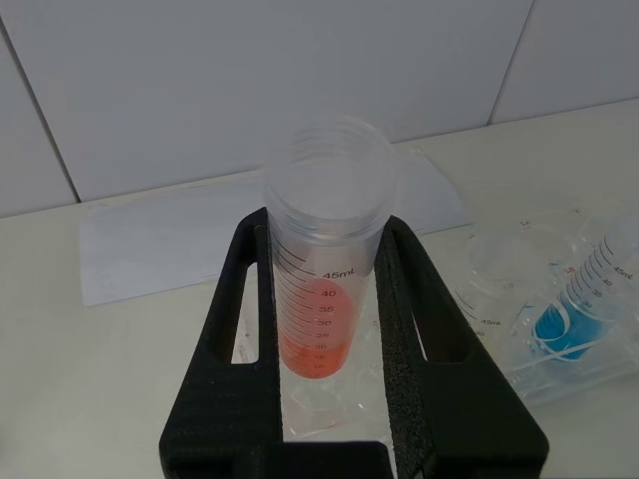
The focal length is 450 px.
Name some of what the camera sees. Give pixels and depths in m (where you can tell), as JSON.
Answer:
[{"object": "clear rack", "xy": [579, 359]}, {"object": "white paper sheet", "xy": [157, 251], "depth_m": 0.331}]

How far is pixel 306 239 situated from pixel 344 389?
0.183 m

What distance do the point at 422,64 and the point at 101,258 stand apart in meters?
0.309

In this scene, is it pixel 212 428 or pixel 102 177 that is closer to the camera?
pixel 212 428

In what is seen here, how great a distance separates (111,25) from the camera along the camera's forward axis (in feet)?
0.934

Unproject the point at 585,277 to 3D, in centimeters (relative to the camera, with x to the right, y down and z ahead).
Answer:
(12.7, 1.8, 22.5)

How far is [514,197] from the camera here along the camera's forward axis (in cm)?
39.9

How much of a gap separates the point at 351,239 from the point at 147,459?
20.2 centimetres

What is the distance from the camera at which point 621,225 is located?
0.206 meters

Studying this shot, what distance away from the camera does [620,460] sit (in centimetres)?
25.7

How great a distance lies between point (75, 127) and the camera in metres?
0.323

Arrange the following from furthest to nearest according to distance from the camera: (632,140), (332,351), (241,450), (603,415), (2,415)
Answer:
(632,140) → (603,415) → (2,415) → (332,351) → (241,450)

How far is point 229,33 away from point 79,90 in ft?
0.374

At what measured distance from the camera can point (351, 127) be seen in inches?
4.43

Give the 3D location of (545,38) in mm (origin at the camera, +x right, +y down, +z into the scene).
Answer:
(206, -184, 426)

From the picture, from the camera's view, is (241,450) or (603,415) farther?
(603,415)

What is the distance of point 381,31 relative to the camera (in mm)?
360

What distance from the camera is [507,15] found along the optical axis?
39.3cm
